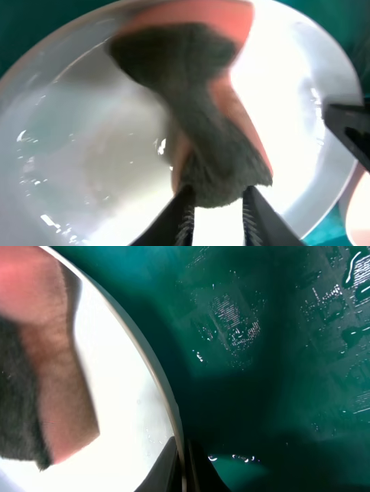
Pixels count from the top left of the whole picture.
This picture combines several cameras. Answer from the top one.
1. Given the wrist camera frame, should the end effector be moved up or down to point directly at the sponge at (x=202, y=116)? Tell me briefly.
Up, in the camera frame.
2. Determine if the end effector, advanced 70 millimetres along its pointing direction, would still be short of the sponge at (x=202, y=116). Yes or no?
no
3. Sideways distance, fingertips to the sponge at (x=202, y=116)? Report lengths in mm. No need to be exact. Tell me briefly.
For the sponge at (x=202, y=116): 7 millimetres left.
